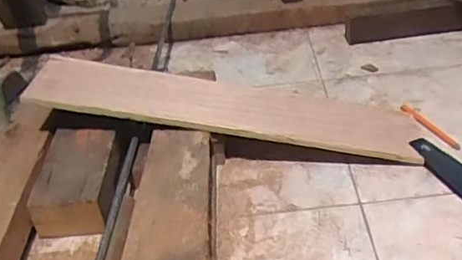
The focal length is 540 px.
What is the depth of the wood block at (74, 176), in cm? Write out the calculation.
Opposite edges: (74, 129), (74, 236)
Actual size ≈ 18.1 cm
Size in pixels = 236 − 129 = 107 px
Distance = focal length × actual size / size in pixels = 540 × 18.1 / 107 = 91.3 cm
